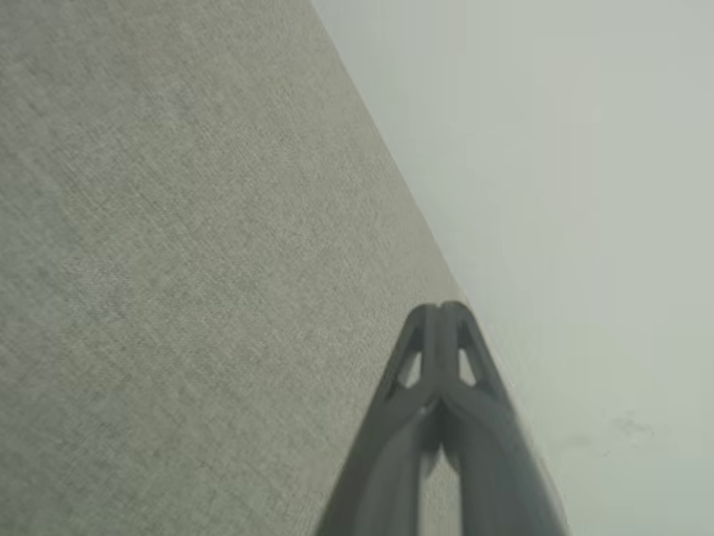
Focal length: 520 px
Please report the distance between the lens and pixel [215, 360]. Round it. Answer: 8 inches
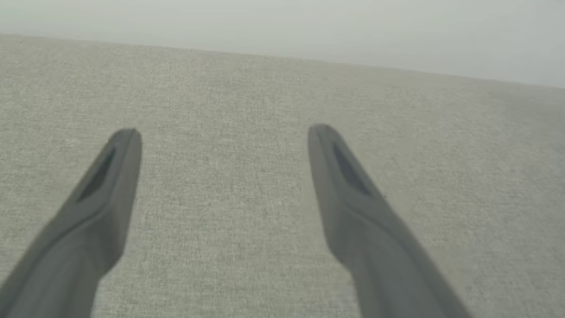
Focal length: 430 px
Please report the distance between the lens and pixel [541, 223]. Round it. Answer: 12 inches
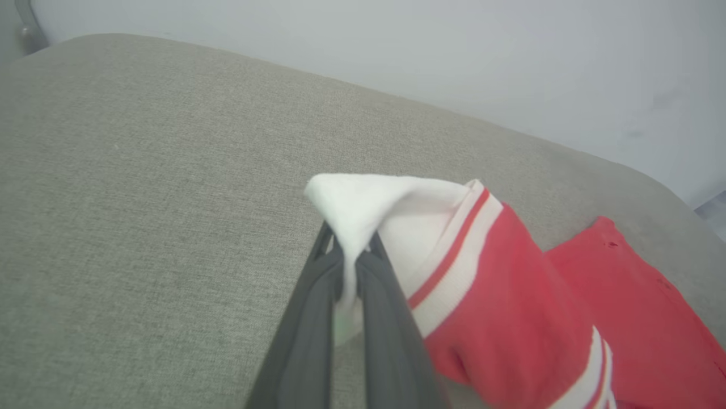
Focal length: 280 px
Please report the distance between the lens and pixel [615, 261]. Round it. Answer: 11 inches
